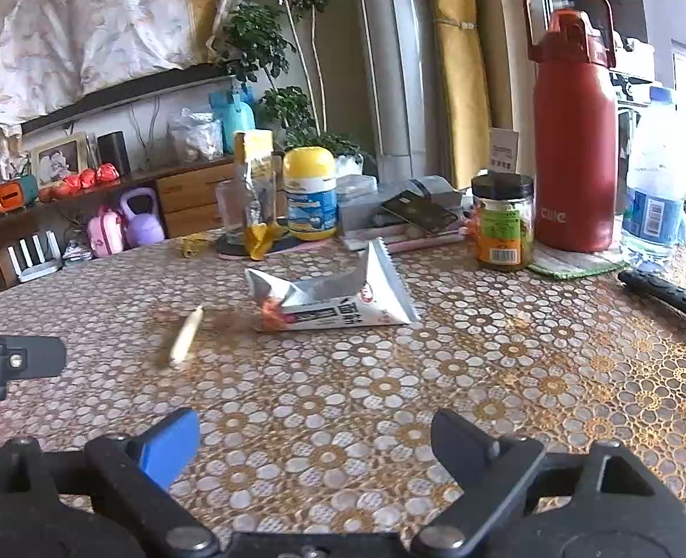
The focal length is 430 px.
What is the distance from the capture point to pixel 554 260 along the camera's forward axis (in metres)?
0.39

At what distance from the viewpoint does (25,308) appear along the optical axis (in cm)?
44.3

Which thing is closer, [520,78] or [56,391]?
[56,391]

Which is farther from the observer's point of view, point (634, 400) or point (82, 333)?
point (82, 333)

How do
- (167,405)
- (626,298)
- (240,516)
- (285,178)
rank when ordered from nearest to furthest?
(240,516), (167,405), (626,298), (285,178)

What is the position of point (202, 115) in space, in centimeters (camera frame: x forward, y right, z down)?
(149.8, -52.5, -63.2)

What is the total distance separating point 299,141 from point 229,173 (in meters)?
0.29

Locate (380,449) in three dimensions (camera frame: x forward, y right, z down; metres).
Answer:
(0.208, 0.020, 0.087)

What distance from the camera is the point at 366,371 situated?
0.27 meters

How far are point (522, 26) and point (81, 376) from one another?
60.57 inches

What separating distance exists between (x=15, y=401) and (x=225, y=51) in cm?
159.0

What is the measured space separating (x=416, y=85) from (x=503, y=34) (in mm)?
387

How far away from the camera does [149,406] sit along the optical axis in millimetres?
254

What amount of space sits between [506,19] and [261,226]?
127.0 centimetres

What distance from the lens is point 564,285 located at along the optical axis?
1.160 feet

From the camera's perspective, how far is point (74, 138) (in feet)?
5.28

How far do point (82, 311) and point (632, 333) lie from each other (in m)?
0.52

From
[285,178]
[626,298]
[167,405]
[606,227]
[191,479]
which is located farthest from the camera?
[285,178]

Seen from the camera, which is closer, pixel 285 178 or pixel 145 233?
pixel 285 178

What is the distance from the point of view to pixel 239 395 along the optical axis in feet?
0.85

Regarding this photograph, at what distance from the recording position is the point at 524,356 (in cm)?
26.7

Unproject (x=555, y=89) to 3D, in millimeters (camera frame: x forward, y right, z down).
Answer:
(369, 216, -195)

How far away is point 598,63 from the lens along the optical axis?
341mm
